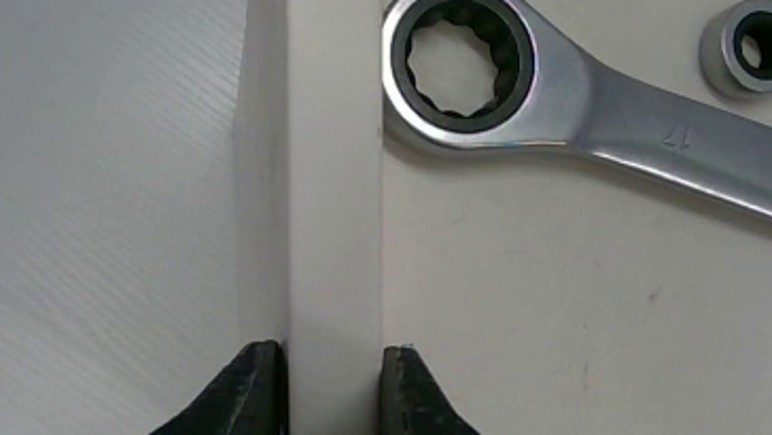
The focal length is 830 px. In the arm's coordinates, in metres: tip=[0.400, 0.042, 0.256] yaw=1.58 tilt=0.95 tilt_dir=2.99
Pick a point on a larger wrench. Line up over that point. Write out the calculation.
Larger wrench: pixel (567, 102)
Spot straight below the gripper: (327, 364)
Offset right in the image ≈ 0.040 m
Offset up in the image ≈ 0.047 m
Image right, in the arm's axes = (cos(yaw), sin(yaw)) = (cos(1.58), sin(1.58)) = (-0.009, 1.000)
Image up, in the arm's axes = (-sin(yaw), cos(yaw)) = (-1.000, -0.009)
Move = offset right · image right + offset up · image up = 0.040 · (-0.009, 1.000) + 0.047 · (-1.000, -0.009) = (-0.047, 0.040) m
Target = tip + move = (0.400, 0.042) + (-0.047, 0.040) = (0.353, 0.082) m
Length of the move = √((-0.047)² + 0.040²) = 0.062 m
Lined up already (within 0.02 m)? 0.062 ≥ 0.02, so no
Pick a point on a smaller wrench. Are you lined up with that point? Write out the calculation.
Smaller wrench: pixel (760, 49)
Spot straight below the gripper: (327, 364)
Offset right in the image ≈ 0.085 m
Offset up in the image ≈ 0.061 m
Image right, in the arm's axes = (cos(yaw), sin(yaw)) = (cos(1.58), sin(1.58)) = (-0.009, 1.000)
Image up, in the arm's axes = (-sin(yaw), cos(yaw)) = (-1.000, -0.009)
Move = offset right · image right + offset up · image up = 0.085 · (-0.009, 1.000) + 0.061 · (-1.000, -0.009) = (-0.062, 0.084) m
Target = tip + move = (0.400, 0.042) + (-0.062, 0.084) = (0.338, 0.126) m
Length of the move = √((-0.062)² + 0.084²) = 0.104 m
Lined up (within 0.02 m)? 0.104 ≥ 0.02, so no
